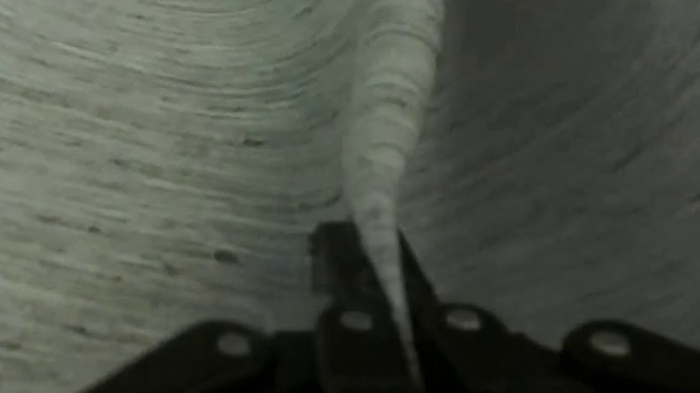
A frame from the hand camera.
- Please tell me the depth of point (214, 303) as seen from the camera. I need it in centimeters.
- 17.3 cm
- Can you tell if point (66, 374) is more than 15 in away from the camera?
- no
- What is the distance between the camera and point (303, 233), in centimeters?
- 18.1 cm
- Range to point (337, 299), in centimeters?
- 13.8 cm
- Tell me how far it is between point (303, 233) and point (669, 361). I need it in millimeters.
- 77 mm
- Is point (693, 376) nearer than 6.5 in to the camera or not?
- yes
